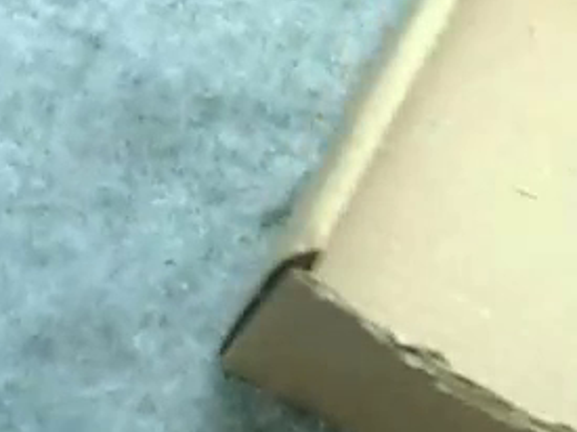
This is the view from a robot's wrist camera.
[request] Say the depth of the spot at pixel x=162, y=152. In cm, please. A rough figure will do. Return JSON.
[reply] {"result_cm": 18}
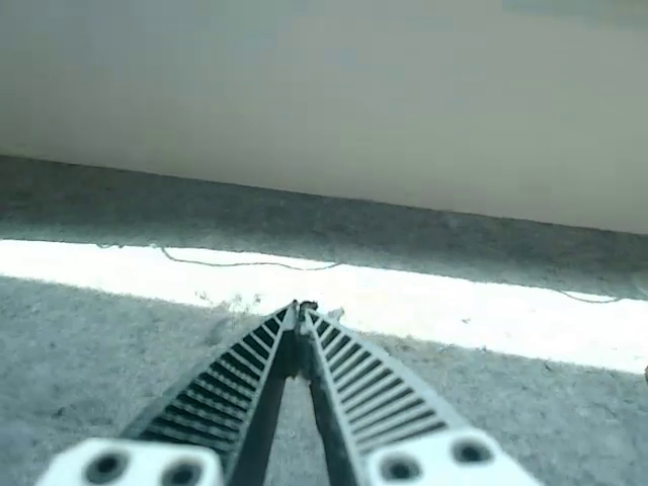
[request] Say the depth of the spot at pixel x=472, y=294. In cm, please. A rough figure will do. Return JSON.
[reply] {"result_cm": 38}
